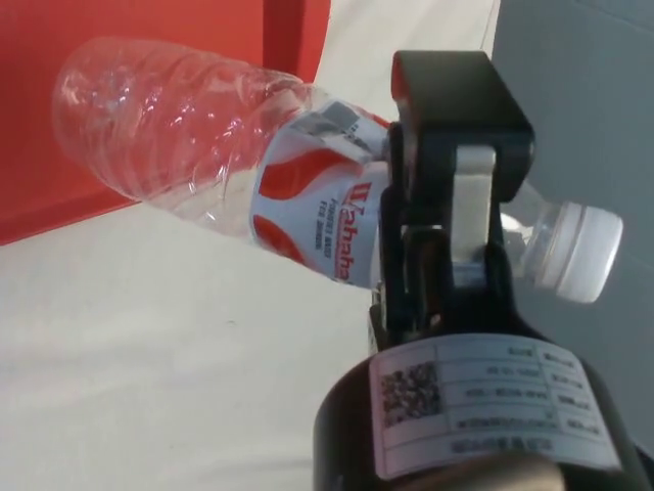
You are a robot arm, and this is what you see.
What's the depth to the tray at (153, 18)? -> 0.375 m
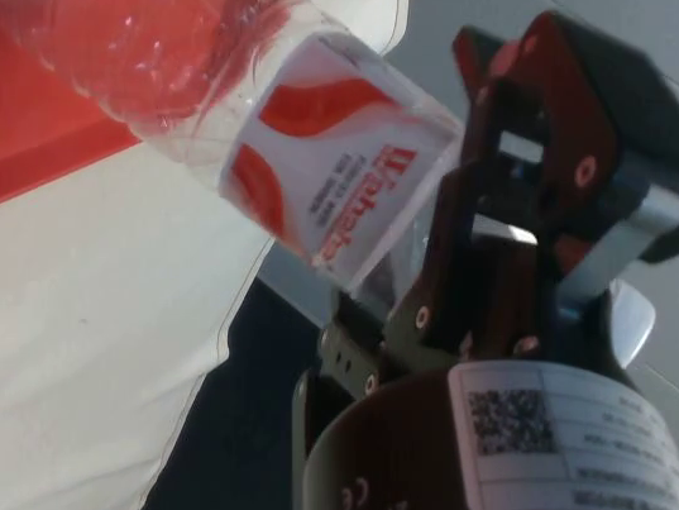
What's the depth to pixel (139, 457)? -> 0.891 m
